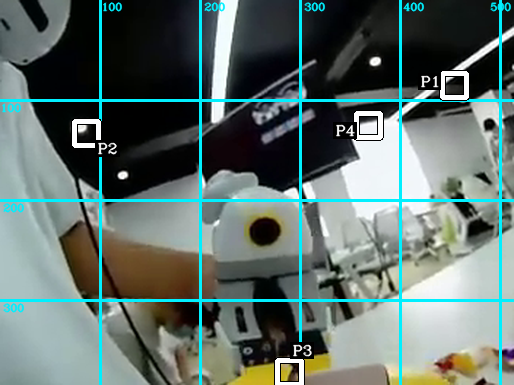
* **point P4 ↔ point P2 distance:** 4.67 metres
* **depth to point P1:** 4.60 metres
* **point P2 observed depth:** 3.40 metres
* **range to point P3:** 0.09 metres
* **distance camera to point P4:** 5.41 metres
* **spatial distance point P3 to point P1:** 6.08 metres
